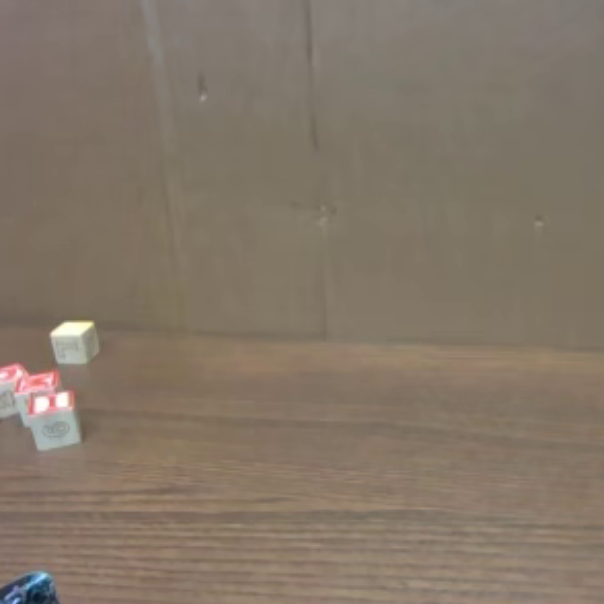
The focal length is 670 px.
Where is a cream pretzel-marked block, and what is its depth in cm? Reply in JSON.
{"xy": [54, 422], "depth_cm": 47.9}
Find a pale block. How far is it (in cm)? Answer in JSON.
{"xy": [42, 383], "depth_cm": 51.3}
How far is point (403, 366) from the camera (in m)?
0.598
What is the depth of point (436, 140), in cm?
55.9
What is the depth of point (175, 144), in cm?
60.0
